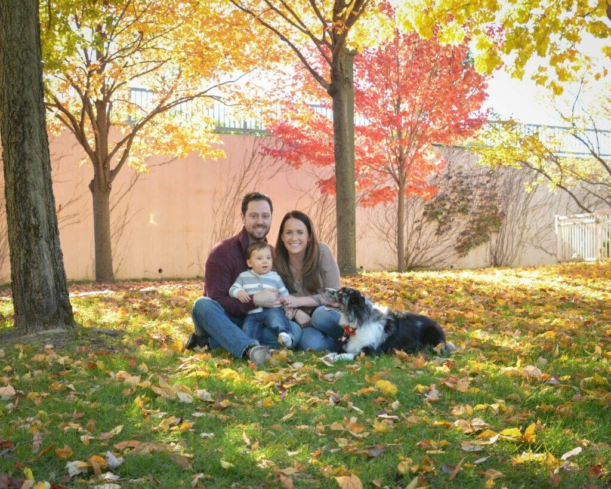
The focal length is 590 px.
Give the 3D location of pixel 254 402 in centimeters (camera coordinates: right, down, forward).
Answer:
(-28, 86, 319)

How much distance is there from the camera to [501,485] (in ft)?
7.35

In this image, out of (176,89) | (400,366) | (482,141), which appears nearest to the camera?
(400,366)

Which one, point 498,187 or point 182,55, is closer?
point 182,55

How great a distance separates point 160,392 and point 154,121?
9.52m

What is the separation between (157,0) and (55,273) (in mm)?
6720

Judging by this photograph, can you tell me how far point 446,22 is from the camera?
20.9 ft

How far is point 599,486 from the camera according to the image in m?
2.21

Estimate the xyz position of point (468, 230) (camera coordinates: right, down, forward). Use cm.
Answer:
(454, -40, 1633)

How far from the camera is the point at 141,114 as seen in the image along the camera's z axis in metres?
12.1

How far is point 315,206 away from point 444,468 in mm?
12262

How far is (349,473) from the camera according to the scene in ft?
7.52

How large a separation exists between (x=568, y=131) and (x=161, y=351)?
13064 millimetres

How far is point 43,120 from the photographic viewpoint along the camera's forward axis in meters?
4.87

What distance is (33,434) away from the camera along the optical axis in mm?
2674

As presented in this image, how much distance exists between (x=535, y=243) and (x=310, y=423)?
15934 millimetres

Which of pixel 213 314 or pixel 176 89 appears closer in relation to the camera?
pixel 213 314

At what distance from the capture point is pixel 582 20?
6.29m

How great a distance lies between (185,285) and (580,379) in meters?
7.12

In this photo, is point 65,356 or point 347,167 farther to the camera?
point 347,167

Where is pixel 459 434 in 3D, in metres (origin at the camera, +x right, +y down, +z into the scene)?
(0.70, 0.87, 2.68)

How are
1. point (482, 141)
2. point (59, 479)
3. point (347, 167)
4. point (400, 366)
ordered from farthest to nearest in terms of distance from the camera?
point (482, 141)
point (347, 167)
point (400, 366)
point (59, 479)

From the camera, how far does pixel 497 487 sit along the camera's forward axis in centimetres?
223
